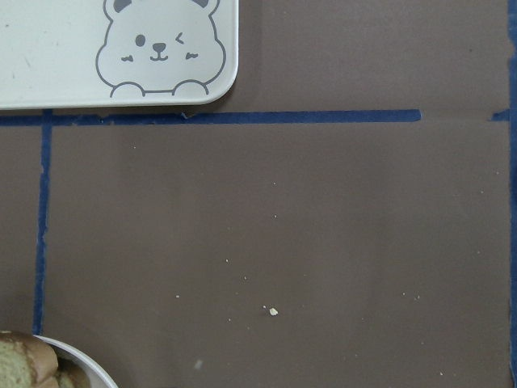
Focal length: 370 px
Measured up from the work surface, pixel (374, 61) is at zero centimetres.
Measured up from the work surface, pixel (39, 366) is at five centimetres.
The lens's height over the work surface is thirty-one centimetres.
